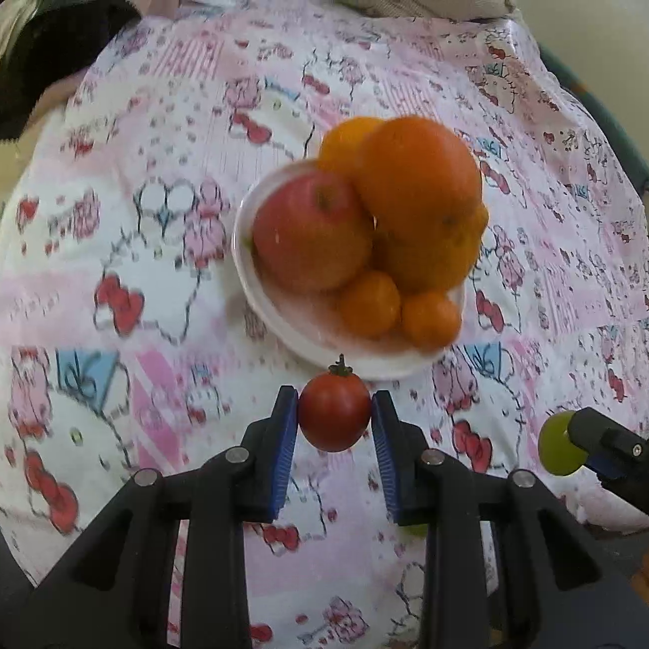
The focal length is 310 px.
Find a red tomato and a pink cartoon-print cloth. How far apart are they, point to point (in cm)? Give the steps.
Red tomato: pixel (335, 402), depth ~ 11.6 cm
Pink cartoon-print cloth: pixel (127, 354), depth ~ 16.0 cm
Offset in the image plane ~ 12.9 cm
Depth offset = 16.0 - 11.6 = 4.4 cm
Distance = sqrt(offset in the image plane**2 + depth offset**2) = sqrt(12.9**2 + 4.4**2) = 13.6 cm
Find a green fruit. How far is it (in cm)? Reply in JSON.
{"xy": [560, 456], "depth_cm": 10.8}
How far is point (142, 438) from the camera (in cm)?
15.1
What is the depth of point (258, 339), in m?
0.20
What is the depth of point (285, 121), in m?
0.27
